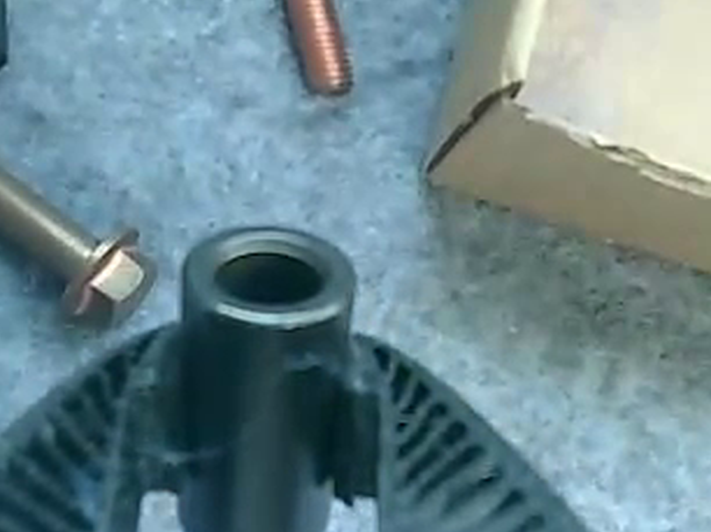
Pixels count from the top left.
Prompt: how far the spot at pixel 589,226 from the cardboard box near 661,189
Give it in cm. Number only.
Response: 3

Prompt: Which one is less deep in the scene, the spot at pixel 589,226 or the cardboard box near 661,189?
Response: cardboard box near 661,189

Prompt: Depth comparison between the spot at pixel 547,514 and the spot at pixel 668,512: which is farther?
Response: spot at pixel 668,512

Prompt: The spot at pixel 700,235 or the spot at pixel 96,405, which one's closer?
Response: spot at pixel 96,405

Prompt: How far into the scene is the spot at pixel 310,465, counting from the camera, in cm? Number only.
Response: 12

